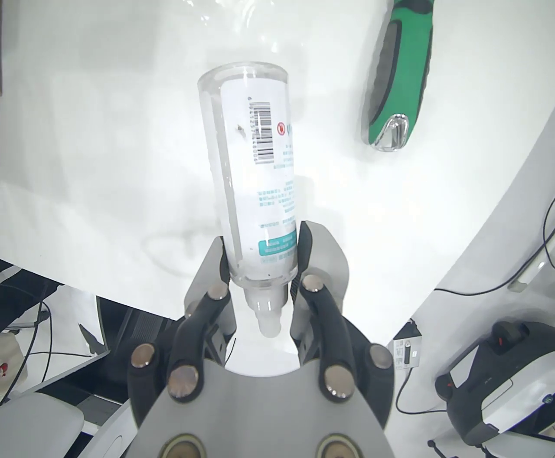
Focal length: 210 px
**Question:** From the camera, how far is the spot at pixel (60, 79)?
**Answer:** From where the picture was taken, the spot at pixel (60, 79) is about 14.6 cm away.

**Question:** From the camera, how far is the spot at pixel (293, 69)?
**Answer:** From where the picture was taken, the spot at pixel (293, 69) is about 13.4 cm away.

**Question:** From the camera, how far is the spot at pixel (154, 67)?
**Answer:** From where the picture was taken, the spot at pixel (154, 67) is about 14.0 cm away.

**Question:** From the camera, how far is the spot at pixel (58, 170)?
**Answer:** From where the picture was taken, the spot at pixel (58, 170) is about 18.0 cm away.

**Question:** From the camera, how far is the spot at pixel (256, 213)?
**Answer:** From where the picture was taken, the spot at pixel (256, 213) is about 9.2 cm away.

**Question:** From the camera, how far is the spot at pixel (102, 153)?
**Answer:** From where the picture was taken, the spot at pixel (102, 153) is about 17.1 cm away.

